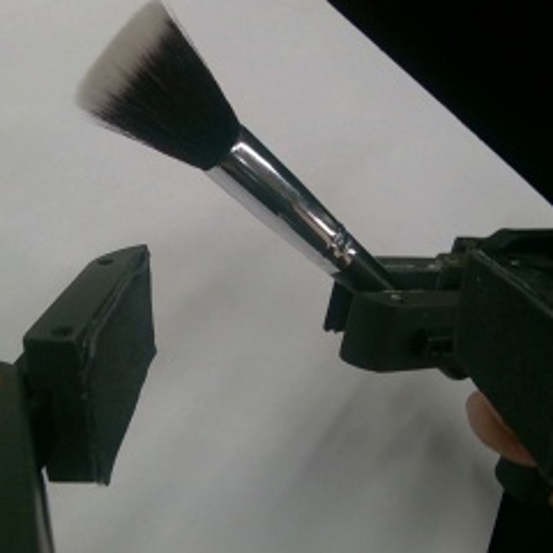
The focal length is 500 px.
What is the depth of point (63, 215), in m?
0.231
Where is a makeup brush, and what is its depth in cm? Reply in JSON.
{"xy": [153, 95], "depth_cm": 9.7}
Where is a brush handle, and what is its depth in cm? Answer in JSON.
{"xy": [250, 173], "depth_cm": 11.4}
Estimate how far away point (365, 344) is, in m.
0.139
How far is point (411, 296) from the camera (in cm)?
14.0
